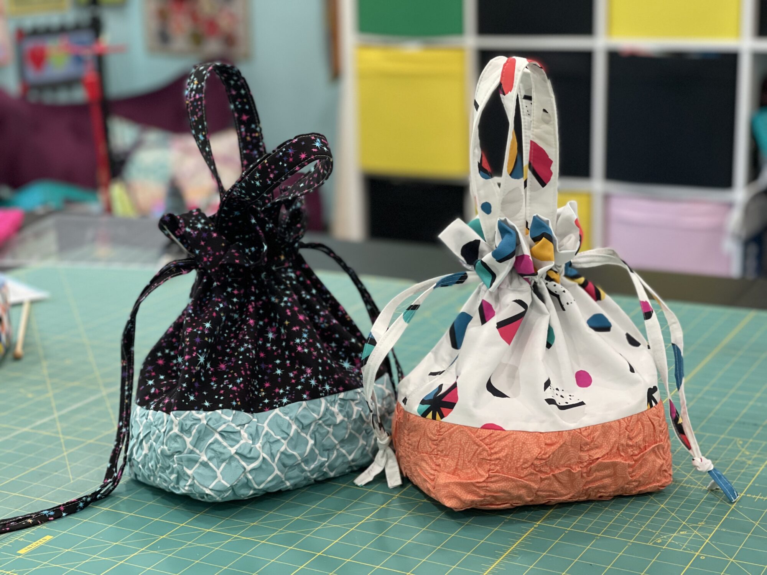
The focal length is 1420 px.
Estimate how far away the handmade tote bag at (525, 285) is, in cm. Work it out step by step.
Opposite edges: (514, 58), (514, 506)
Physical size ≈ 37.3 cm
Size in the image = 506 − 58 = 448 px
Depth = focal length × physical size / size in the image = 1420 × 37.3 / 448 = 118.2 cm
